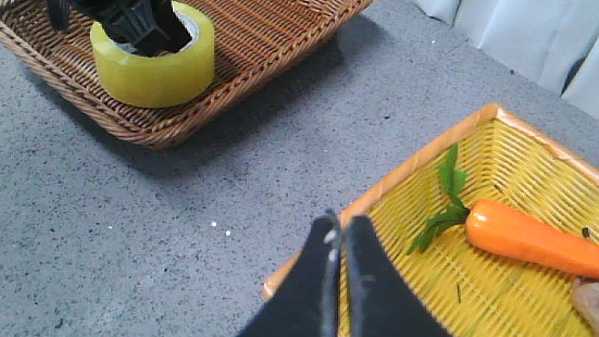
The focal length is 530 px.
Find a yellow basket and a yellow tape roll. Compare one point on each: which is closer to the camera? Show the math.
Yellow basket: at (506, 308), depth ≈ 41.5 cm
Yellow tape roll: at (167, 79), depth ≈ 47.5 cm
Compare the depths: 41.5 < 47.5
Closer: yellow basket
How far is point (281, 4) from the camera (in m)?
0.649
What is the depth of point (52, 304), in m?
0.376
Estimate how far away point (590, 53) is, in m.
0.566
